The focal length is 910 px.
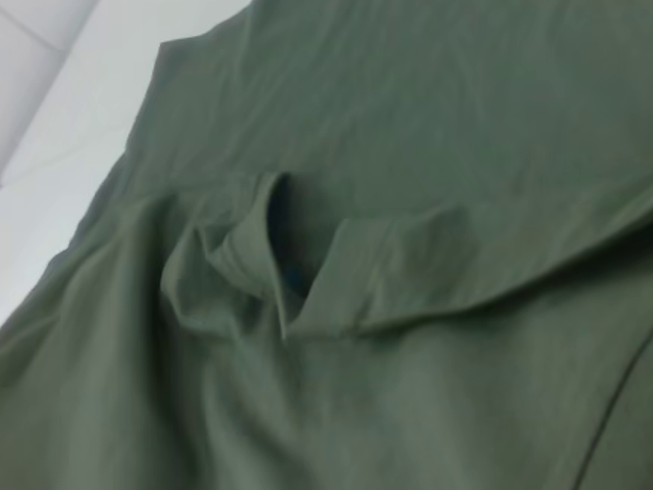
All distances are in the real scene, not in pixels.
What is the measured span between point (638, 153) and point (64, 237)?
1.604 ft

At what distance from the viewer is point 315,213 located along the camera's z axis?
414 mm

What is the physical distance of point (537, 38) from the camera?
37.5cm

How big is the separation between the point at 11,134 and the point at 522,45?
2.464ft

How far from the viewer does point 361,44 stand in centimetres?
47.1

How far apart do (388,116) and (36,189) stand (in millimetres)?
493

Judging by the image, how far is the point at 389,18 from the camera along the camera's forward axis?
0.47 m

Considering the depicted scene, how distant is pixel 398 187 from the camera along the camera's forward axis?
385mm

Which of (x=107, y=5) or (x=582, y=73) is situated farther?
(x=107, y=5)

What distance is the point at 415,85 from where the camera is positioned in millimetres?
417

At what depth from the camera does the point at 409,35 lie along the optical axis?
1.457 ft

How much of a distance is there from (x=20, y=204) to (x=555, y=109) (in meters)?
0.61

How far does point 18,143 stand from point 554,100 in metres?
0.75

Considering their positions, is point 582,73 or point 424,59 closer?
point 582,73

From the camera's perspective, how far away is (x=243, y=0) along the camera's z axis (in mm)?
665

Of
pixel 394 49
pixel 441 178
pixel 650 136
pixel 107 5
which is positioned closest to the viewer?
pixel 650 136

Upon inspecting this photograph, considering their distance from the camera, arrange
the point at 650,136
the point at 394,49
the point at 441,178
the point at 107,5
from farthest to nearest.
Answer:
1. the point at 107,5
2. the point at 394,49
3. the point at 441,178
4. the point at 650,136

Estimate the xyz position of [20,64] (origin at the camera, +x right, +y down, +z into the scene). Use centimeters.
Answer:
(-33.9, -20.1, 100.9)

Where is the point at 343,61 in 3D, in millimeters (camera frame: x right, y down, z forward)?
(9, -96, 475)

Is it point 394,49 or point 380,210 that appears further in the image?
point 394,49

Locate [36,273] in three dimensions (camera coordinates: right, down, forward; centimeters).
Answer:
(-21.8, 2.2, 68.8)

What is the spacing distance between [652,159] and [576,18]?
0.09m

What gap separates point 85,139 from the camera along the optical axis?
31.08 inches
